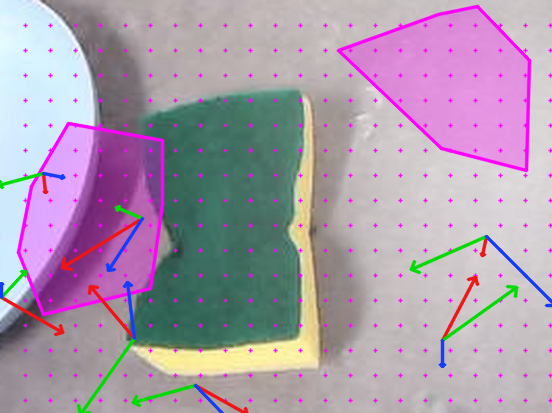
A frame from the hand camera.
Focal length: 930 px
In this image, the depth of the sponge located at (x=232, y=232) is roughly 13.2 inches.
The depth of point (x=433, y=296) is 13.2 inches.
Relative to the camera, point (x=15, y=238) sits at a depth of 15.8 inches.
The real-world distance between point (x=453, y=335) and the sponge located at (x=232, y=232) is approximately 3.3 inches.
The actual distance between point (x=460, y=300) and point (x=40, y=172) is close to 7.6 inches.
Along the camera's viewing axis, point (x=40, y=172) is 16.1 inches out.
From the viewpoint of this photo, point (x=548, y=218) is 13.0 inches away.
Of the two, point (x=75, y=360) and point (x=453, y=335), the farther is point (x=75, y=360).
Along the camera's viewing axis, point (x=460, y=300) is 13.0 inches out.
